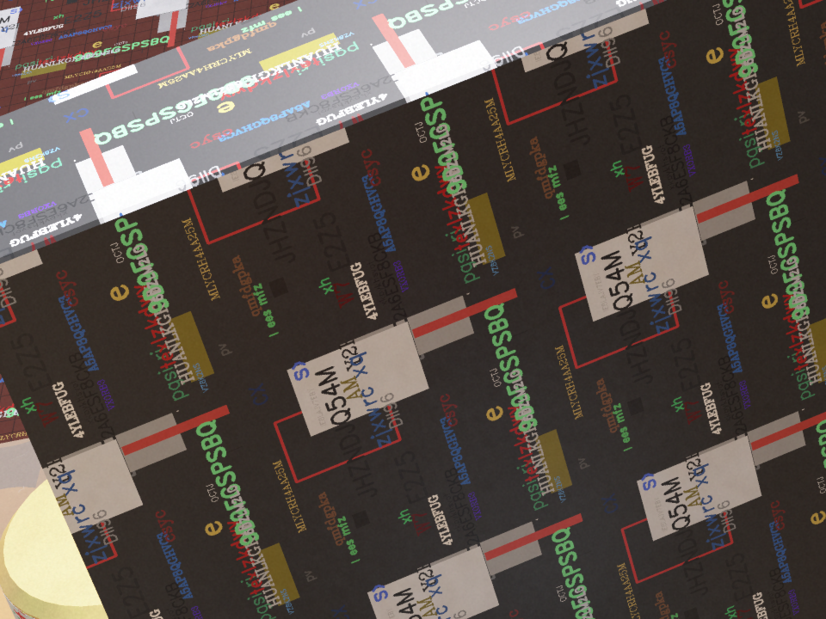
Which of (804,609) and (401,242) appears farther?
(804,609)

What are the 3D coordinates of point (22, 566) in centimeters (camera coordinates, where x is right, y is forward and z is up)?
(-12.3, 89.3, -8.1)

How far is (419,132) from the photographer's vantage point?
0.550m

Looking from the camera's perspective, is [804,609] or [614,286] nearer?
[614,286]

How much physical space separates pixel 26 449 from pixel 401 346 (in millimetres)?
446

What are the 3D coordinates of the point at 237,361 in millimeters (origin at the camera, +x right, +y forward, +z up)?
(-35, 566, -10)

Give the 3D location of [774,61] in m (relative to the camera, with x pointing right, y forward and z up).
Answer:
(0.072, 0.566, 0.050)

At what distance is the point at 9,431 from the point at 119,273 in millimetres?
1974

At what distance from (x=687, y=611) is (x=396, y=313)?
11.6 centimetres

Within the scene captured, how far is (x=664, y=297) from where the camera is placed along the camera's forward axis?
59.0cm

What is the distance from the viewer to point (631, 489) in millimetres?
615

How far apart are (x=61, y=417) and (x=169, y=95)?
68mm

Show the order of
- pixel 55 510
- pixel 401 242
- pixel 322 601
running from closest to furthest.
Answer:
pixel 401 242 → pixel 322 601 → pixel 55 510

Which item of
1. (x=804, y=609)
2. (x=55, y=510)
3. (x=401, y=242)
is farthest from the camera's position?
(x=55, y=510)

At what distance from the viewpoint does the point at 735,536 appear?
63.1cm

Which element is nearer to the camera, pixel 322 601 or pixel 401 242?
pixel 401 242

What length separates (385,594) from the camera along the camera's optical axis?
60.9 cm

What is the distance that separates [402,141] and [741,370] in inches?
4.04

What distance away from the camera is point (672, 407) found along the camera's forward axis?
606mm

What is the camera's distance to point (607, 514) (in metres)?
0.616

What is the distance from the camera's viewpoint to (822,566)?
2.114 ft

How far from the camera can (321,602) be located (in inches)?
23.83

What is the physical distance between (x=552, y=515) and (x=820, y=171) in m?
0.095
